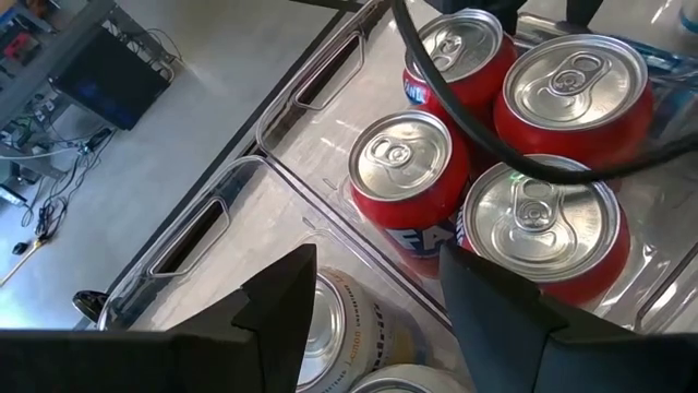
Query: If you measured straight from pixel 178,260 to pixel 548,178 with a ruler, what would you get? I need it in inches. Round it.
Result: Roughly 15 in
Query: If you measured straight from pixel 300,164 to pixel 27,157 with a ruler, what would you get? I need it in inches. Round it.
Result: Roughly 132 in
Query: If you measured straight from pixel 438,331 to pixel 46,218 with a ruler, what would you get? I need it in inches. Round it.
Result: Roughly 128 in
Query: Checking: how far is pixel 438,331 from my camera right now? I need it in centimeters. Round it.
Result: Roughly 25 cm
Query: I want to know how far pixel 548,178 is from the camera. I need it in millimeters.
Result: Roughly 142 mm
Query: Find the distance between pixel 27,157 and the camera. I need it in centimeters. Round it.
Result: Roughly 267 cm
